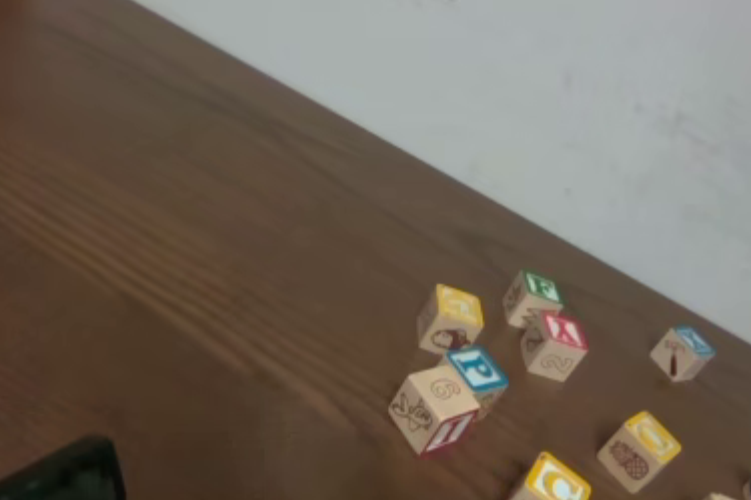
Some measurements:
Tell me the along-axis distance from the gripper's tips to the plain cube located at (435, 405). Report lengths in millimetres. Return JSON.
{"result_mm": 181}
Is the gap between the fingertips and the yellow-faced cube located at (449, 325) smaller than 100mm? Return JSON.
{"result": false}
